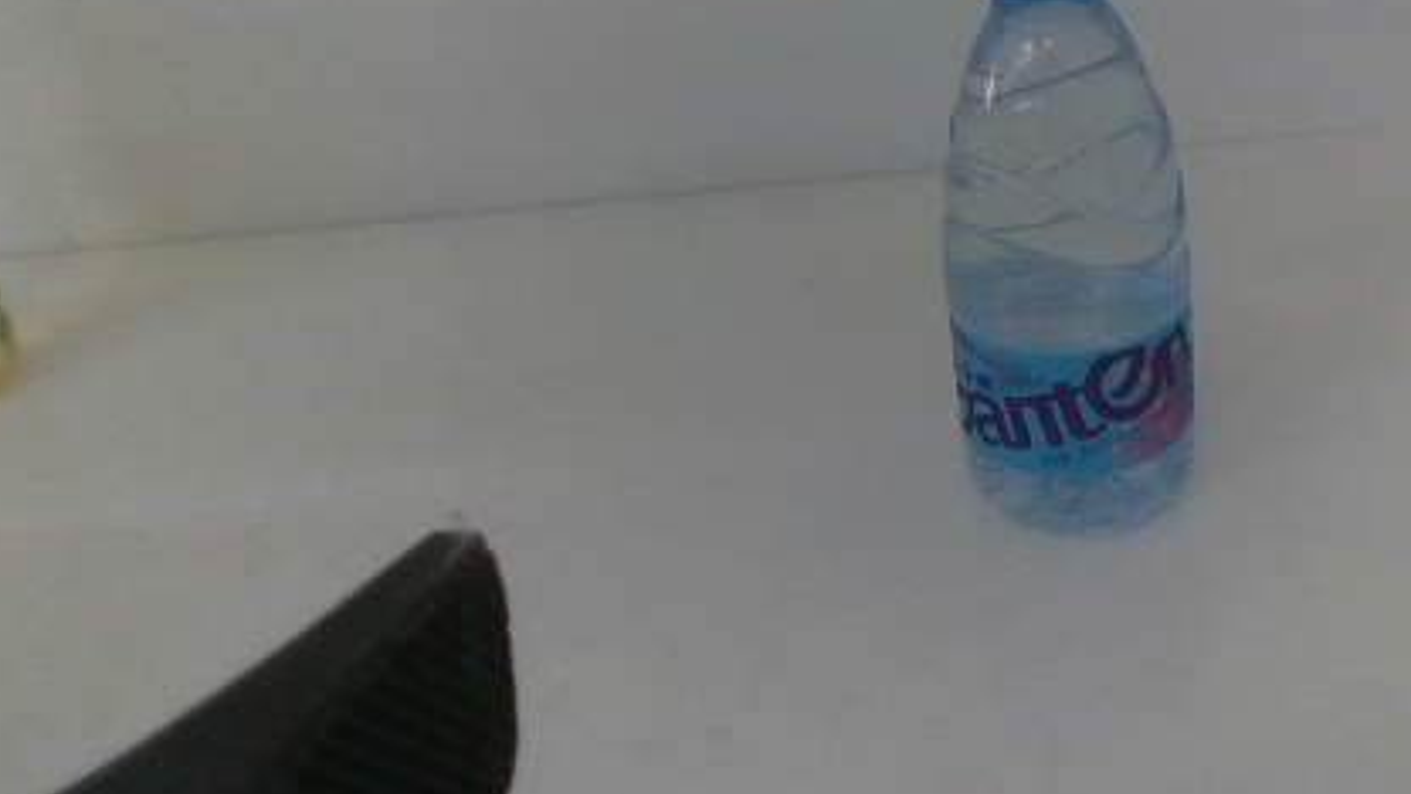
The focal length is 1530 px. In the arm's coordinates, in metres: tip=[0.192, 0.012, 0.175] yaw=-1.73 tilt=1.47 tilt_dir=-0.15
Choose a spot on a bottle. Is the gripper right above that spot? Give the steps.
Bottle: pixel (1066, 242)
Going straight down, the gripper lands: below the picture
Gap right in the picture ≈ 0.027 m
Gap up in the picture ≈ 0.241 m
Picture right, in the arm's axes = (cos(yaw), sin(yaw)) = (cos(-1.73), sin(-1.73)) = (-0.159, -0.987)
Picture up, in the arm's axes = (-sin(yaw), cos(yaw)) = (0.987, -0.159)
Move = gap right × picture right + gap up × picture up = 0.027 × (-0.159, -0.987) + 0.241 × (0.987, -0.159) = (0.234, -0.065) m
New position = tip + move = (0.192, 0.012) + (0.234, -0.065) = (0.426, -0.053) m
Length of the move = √(0.234² + (-0.065)²) = 0.243 m
Lined up (within 0.02 m)? 0.243 ≥ 0.02, so no
